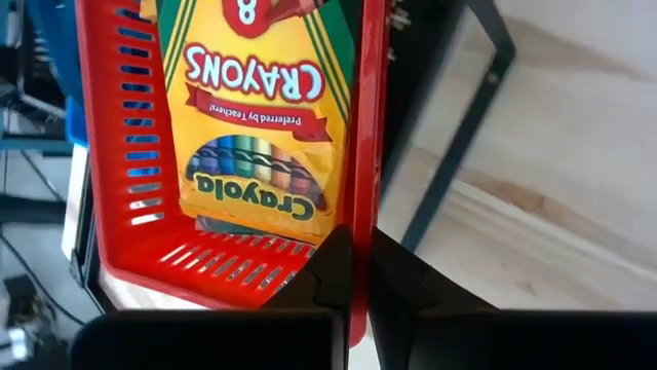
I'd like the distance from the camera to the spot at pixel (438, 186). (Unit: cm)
27.6

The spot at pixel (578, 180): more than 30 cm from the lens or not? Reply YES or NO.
NO

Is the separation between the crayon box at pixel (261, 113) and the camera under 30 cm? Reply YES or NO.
YES

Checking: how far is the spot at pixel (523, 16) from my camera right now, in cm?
23.4

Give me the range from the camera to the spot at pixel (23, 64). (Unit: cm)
44.4

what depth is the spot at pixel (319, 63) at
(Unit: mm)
120

